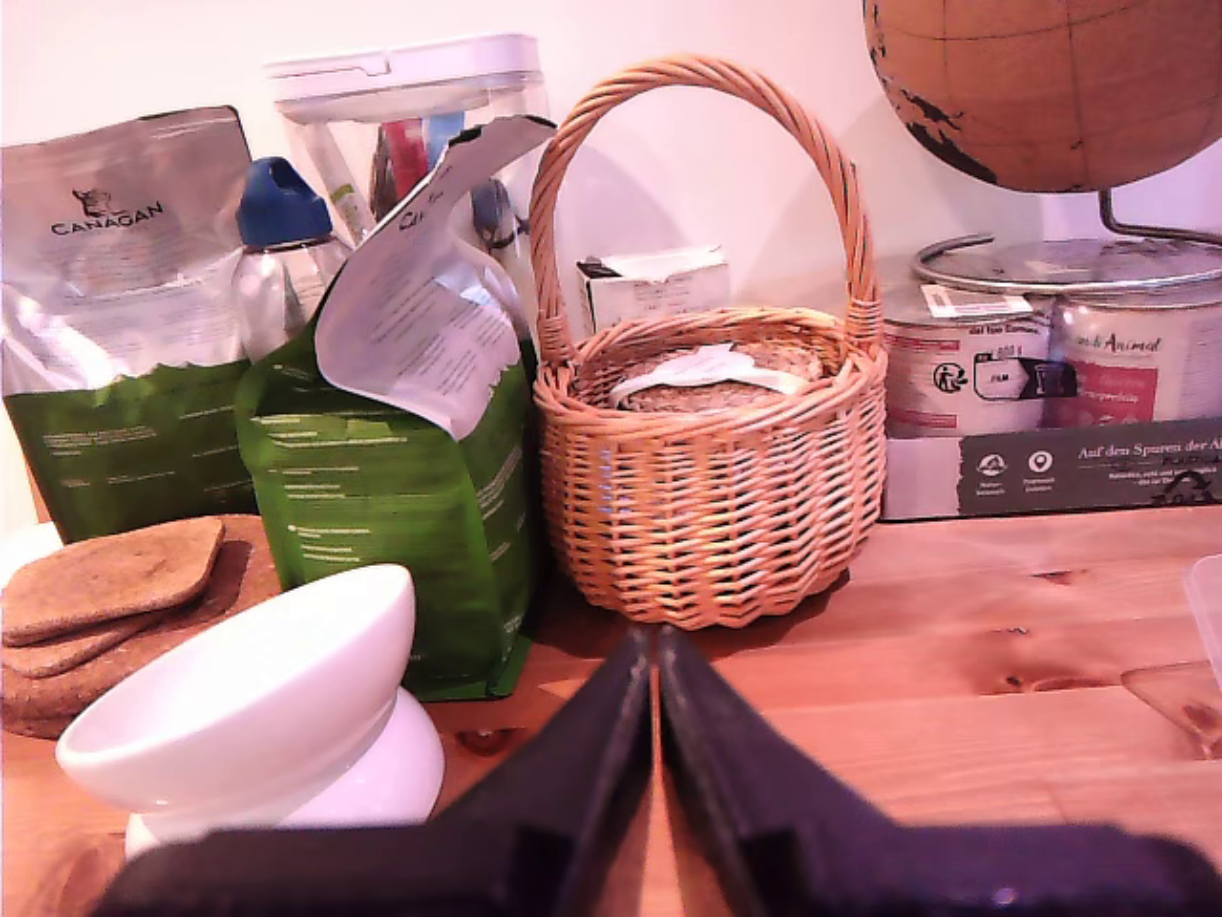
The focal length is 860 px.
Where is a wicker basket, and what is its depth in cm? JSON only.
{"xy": [707, 478], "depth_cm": 37.8}
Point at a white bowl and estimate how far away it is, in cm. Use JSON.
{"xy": [266, 705], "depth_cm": 26.8}
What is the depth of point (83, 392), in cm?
49.2
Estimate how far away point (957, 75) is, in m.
0.504
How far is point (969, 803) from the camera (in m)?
0.309
